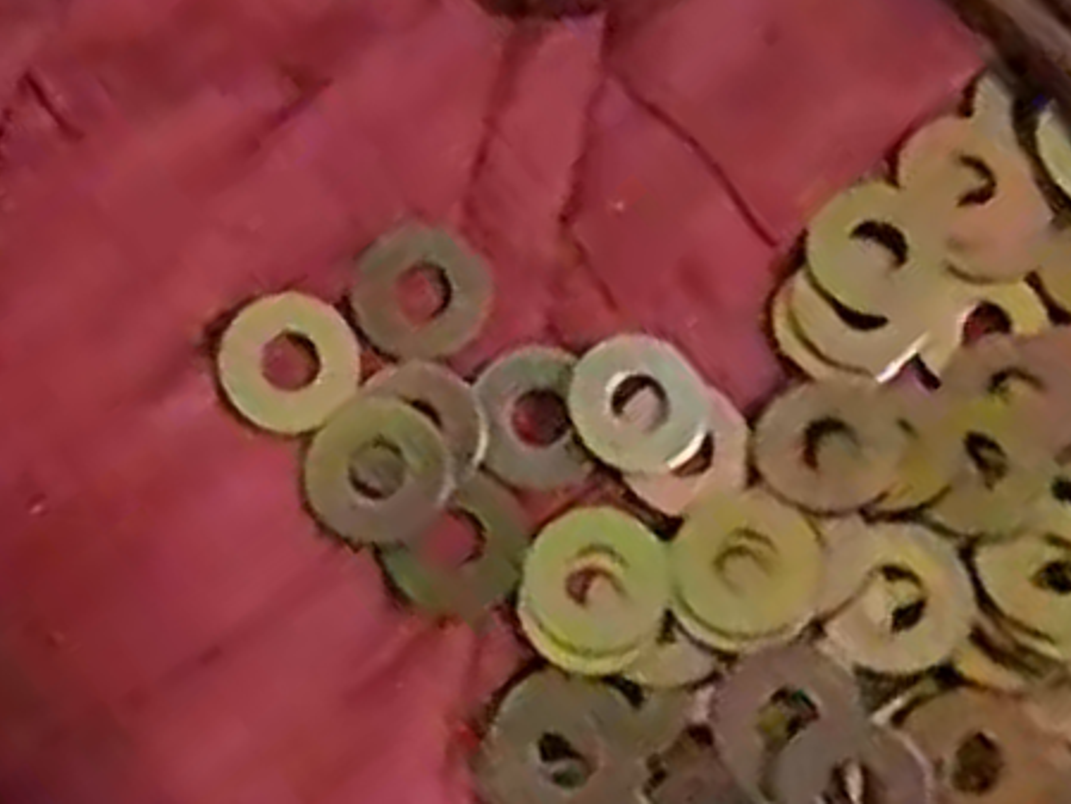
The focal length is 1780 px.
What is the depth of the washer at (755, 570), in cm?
29.6
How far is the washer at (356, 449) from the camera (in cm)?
30.4
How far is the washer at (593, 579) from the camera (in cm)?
29.8
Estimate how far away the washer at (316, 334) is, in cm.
30.8
